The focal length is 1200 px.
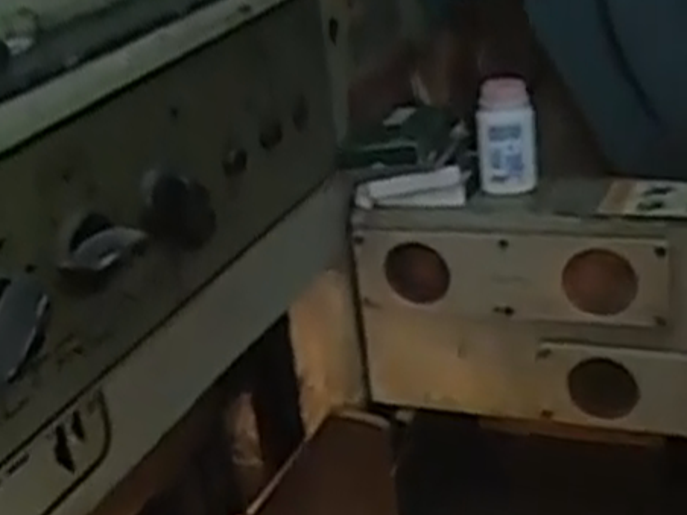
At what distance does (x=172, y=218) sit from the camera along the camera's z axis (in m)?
0.524

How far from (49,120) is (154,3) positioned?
23.2 cm

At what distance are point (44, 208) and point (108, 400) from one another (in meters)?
0.197

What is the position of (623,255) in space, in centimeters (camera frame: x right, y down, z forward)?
(19.5, -0.1, 83.3)

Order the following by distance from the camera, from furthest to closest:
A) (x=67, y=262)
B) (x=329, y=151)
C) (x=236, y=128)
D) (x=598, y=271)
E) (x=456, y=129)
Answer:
(x=456, y=129) → (x=598, y=271) → (x=329, y=151) → (x=236, y=128) → (x=67, y=262)

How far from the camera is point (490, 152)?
909mm

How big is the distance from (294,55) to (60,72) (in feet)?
0.612

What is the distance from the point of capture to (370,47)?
943mm

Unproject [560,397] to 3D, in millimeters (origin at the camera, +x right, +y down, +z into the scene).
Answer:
(165, 106, 912)

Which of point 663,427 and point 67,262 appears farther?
point 663,427

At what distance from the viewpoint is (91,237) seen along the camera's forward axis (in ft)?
1.551

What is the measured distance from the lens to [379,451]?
0.929 metres

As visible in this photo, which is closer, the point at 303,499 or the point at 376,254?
the point at 376,254

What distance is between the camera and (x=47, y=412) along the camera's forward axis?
0.464 m

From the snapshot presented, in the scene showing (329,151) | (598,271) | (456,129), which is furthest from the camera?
(456,129)

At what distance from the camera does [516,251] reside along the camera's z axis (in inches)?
34.01

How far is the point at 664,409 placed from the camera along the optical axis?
87.3 cm

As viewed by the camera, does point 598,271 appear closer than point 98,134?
No

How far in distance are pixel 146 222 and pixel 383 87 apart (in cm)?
46.7

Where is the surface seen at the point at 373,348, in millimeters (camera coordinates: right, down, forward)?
(24, 72, 951)

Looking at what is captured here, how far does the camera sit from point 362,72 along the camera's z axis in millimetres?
926

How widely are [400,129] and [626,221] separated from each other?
0.188 metres

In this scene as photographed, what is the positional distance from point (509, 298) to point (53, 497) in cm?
40.6
